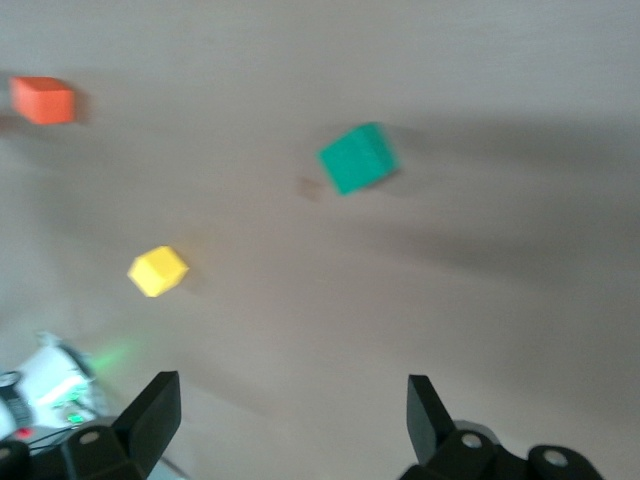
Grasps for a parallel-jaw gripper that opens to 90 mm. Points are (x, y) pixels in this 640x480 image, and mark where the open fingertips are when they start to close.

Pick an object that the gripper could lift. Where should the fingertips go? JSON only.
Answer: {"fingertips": [[348, 120], [376, 192]]}

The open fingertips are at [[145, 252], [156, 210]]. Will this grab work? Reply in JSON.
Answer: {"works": false, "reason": "slips"}

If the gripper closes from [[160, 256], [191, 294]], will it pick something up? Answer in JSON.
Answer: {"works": false, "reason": "finger_hits_object"}

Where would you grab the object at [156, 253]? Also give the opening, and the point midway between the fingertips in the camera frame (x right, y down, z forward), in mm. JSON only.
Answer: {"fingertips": [[145, 251], [177, 287]], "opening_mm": 75, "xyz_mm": [-248, 43, 594]}

